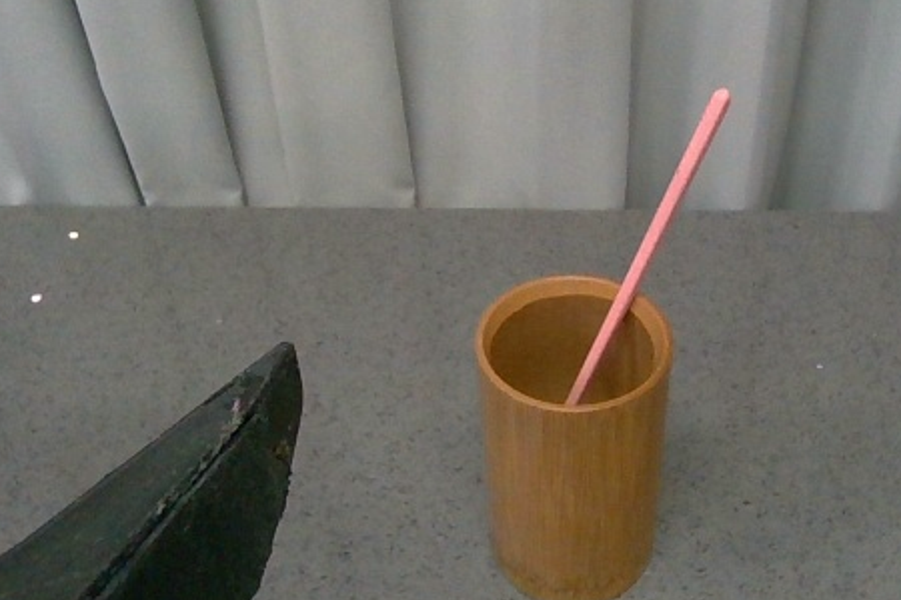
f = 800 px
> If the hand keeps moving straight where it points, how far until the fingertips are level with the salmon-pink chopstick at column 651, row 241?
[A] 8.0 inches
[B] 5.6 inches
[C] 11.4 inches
[A]
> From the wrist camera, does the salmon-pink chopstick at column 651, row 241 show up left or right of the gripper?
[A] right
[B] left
[A]
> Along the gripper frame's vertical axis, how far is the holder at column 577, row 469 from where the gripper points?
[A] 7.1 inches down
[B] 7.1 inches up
[A]
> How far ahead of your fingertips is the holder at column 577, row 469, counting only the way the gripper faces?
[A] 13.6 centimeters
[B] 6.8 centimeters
[A]
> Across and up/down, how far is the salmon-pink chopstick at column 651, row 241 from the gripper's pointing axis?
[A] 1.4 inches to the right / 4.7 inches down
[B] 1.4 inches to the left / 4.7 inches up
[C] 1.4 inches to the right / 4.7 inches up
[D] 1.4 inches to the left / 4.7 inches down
[A]
